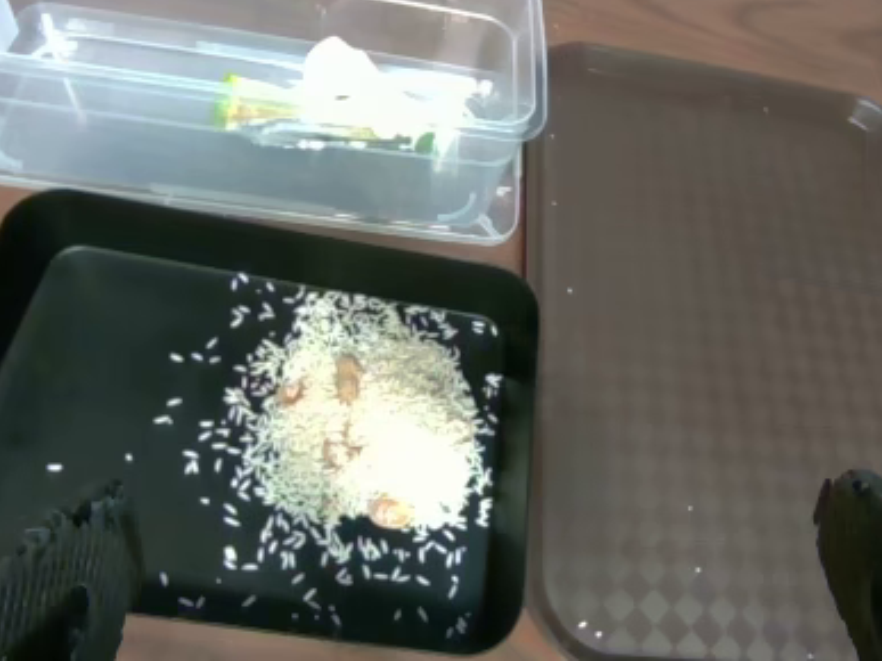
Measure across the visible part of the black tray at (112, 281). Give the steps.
Physical span ≈ 18.7 cm
Edges: (174, 616), (225, 220)
Span in the image = sqrt((225 - 174)^2 + (616 - 220)^2) = 399 px
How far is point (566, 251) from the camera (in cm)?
45.6
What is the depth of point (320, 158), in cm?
39.1
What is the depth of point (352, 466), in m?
0.363
